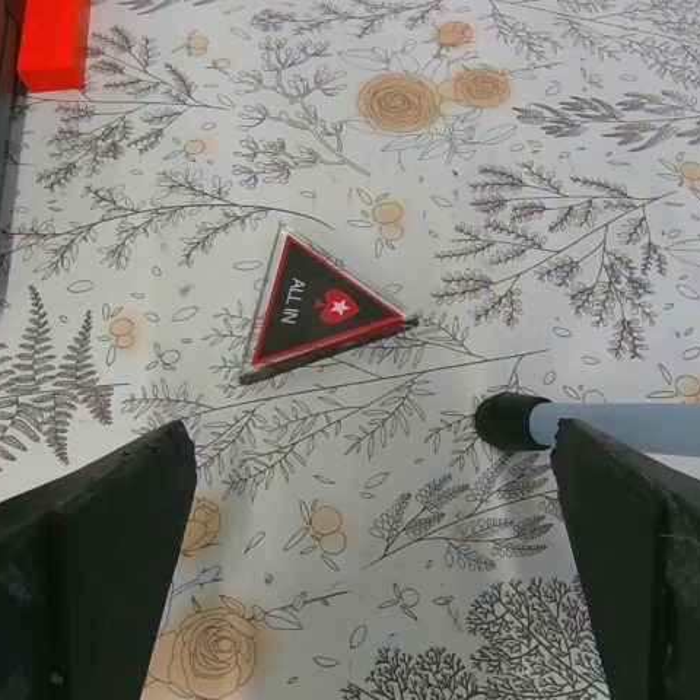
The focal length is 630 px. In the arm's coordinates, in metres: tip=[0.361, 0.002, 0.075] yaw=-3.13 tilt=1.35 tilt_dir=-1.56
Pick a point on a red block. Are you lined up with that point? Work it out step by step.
Red block: at (50, 51)
Going straight down, the gripper lands at: (373, 508)
Offset right in the picture: about -0.149 m
Offset up in the picture: about 0.206 m
Picture right, in the arm's axes = (cos(yaw), sin(yaw)) = (cos(-3.13), sin(-3.13)) = (-1.000, -0.012)
Picture up, in the arm's axes = (-sin(yaw), cos(yaw)) = (0.012, -1.000)
Move = offset right * picture right + offset up * picture up = -0.149 * (-1.000, -0.012) + 0.206 * (0.012, -1.000) = (0.151, -0.204) m
Target = tip + move = (0.361, 0.002) + (0.151, -0.204) = (0.512, -0.202) m
Distance to move = sqrt(0.151^2 + (-0.204)^2) = 0.254 m
Lined up (within 0.02 m)? 0.254 >= 0.02, so no
